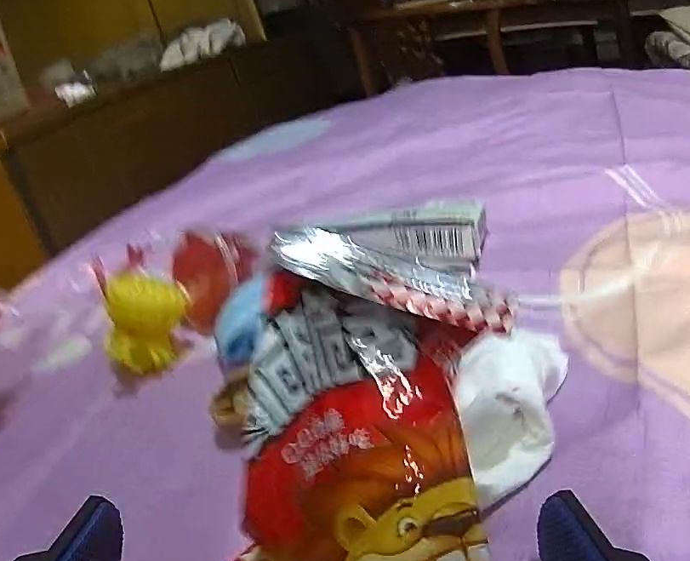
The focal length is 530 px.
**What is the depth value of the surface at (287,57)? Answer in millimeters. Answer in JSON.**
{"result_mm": 1253}

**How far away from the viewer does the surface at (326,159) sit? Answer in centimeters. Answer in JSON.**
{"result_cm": 49.3}

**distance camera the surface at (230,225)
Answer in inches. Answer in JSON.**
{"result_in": 15.7}

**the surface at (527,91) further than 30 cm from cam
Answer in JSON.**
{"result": true}

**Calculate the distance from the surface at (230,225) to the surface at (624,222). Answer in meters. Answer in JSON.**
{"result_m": 0.278}

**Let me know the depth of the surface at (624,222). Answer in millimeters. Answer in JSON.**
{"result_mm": 243}

